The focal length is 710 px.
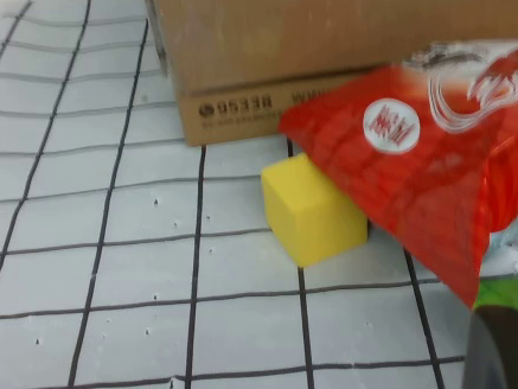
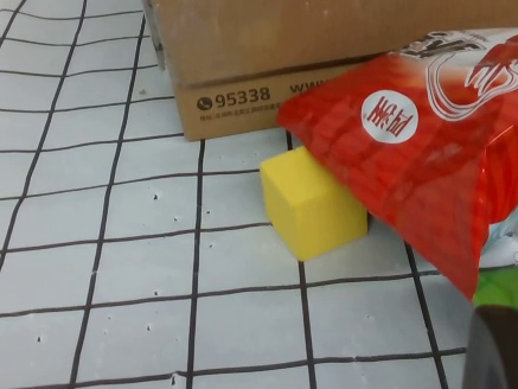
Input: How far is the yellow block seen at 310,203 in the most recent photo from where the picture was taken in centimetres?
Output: around 30.8 centimeters
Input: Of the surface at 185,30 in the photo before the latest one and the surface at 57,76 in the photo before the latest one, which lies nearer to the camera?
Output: the surface at 185,30 in the photo before the latest one
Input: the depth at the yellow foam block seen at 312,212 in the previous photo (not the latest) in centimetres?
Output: around 30.9 centimeters
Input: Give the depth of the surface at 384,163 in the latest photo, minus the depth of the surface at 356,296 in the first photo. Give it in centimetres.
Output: -4.5 centimeters
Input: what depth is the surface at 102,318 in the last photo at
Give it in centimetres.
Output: around 32.6 centimeters
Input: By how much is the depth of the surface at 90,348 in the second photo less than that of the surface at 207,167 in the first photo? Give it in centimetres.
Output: 9.0 centimeters
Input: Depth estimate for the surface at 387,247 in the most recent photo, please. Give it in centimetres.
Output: around 33.4 centimeters
